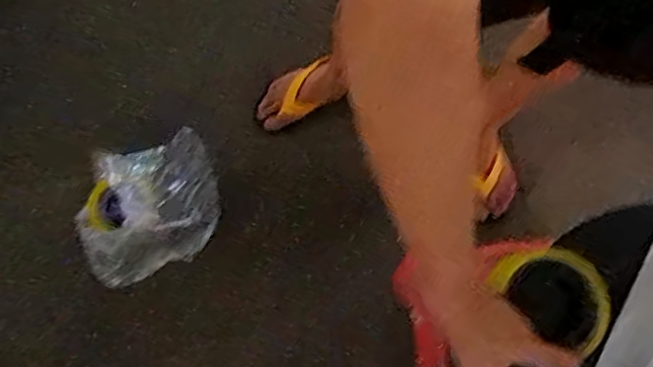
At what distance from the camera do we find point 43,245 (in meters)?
1.023

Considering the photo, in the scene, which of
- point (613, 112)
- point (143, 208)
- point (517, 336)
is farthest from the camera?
point (613, 112)

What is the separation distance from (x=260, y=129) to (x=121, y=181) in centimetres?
29.4

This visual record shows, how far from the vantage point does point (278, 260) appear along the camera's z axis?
1149 mm

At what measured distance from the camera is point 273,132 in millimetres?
1146

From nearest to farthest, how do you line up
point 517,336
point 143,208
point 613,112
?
point 517,336, point 143,208, point 613,112

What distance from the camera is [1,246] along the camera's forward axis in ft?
3.113

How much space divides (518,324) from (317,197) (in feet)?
2.455

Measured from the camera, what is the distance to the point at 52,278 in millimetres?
974

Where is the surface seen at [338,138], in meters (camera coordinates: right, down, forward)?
(0.024, -0.093, 1.201)

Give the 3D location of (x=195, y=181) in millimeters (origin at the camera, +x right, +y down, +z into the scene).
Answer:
(-222, -3, 985)

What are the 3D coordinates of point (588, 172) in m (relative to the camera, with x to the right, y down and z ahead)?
(0.497, -0.020, 1.107)

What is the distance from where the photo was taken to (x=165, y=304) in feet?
3.469

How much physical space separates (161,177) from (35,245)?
26.2 centimetres

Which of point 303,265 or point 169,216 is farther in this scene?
point 303,265

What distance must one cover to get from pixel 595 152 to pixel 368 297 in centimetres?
53.0

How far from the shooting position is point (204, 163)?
38.99 inches

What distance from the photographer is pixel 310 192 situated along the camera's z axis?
3.906 feet

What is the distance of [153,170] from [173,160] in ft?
0.117

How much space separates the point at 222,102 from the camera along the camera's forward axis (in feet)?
3.528

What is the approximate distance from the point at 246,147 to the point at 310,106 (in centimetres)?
15.1

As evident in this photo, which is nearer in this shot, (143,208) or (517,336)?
(517,336)

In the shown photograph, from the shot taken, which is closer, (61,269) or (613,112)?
(61,269)
